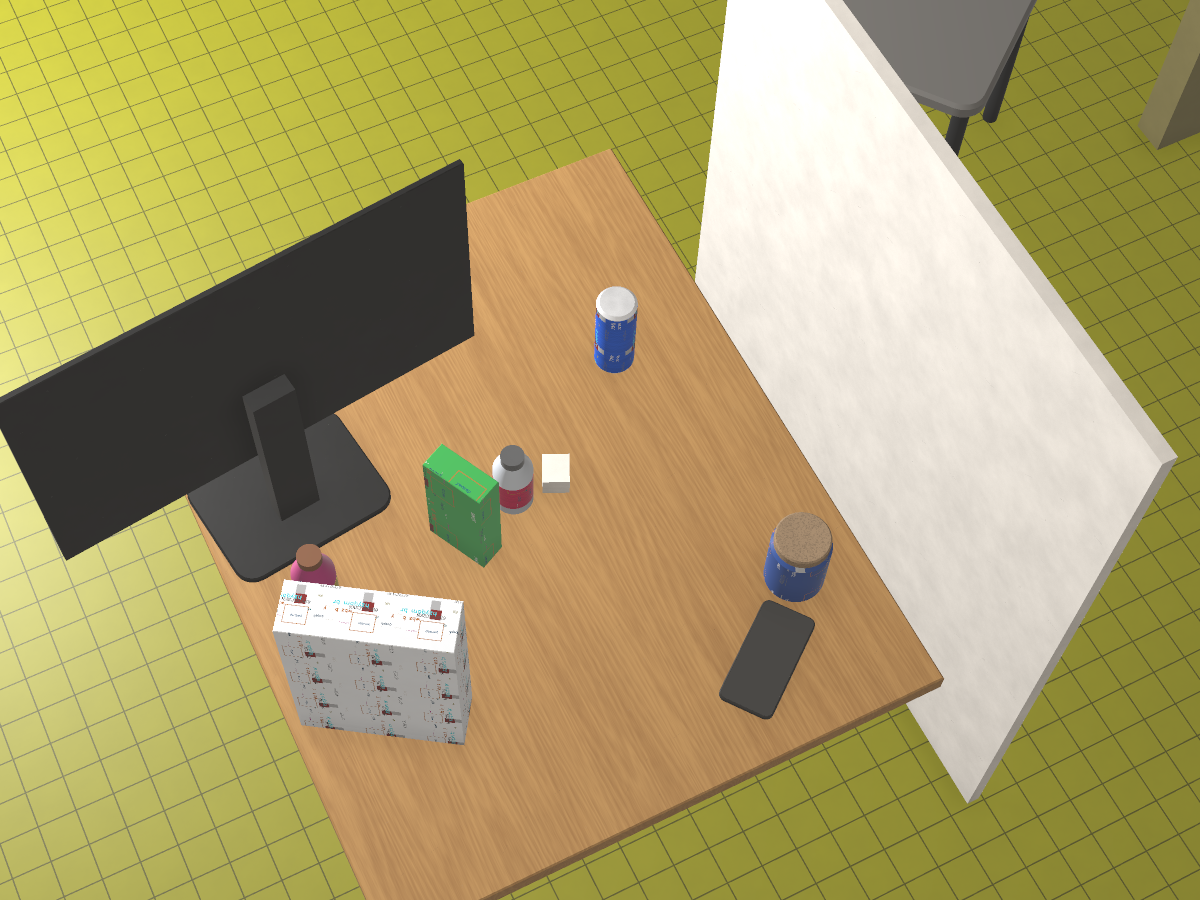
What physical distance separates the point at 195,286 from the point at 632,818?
1.547 metres

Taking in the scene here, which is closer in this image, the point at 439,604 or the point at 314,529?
the point at 439,604

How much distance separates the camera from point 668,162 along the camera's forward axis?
139.82 inches

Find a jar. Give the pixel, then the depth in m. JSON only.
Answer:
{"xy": [798, 557], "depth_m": 2.298}

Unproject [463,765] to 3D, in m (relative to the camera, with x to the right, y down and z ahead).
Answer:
(-0.161, 0.373, 2.275)

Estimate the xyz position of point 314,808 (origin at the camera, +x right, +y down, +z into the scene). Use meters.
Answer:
(-0.435, 0.546, 2.930)

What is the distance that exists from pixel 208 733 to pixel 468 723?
32.58 inches

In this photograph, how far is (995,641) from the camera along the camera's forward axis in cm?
261.0

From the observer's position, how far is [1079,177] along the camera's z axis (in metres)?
3.556

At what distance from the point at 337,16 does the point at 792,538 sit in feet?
6.031

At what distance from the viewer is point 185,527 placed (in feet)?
10.367

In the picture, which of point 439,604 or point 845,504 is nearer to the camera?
point 439,604

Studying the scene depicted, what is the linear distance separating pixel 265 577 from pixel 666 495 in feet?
1.689

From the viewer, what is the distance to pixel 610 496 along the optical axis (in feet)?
8.057

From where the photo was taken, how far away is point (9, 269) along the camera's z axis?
3.401m

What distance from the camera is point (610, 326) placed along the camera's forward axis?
2.445m

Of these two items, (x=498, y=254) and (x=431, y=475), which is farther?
(x=498, y=254)

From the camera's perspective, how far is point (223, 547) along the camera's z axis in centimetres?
239.7

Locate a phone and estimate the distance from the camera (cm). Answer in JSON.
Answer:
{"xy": [767, 659], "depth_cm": 234.1}
